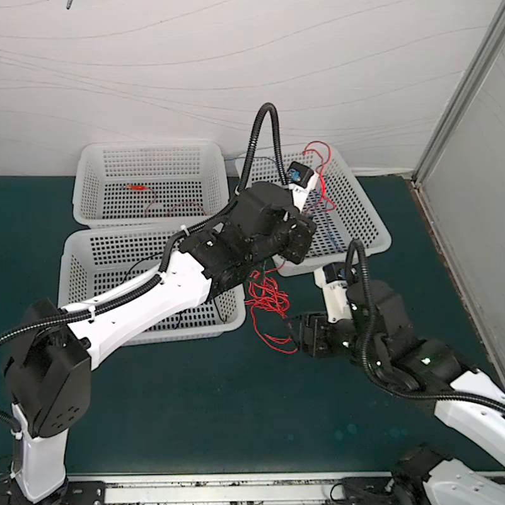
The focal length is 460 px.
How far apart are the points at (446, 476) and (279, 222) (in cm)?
41.7
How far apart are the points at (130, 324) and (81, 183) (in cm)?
66.7
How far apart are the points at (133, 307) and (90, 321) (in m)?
0.05
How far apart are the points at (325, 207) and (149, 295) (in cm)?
75.0
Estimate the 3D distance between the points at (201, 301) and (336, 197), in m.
0.69
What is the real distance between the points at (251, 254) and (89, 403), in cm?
28.0
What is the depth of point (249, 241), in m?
0.60
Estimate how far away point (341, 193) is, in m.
1.14
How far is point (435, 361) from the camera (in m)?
0.57
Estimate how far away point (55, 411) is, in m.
0.46
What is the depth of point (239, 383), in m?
0.88
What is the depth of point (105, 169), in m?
1.21
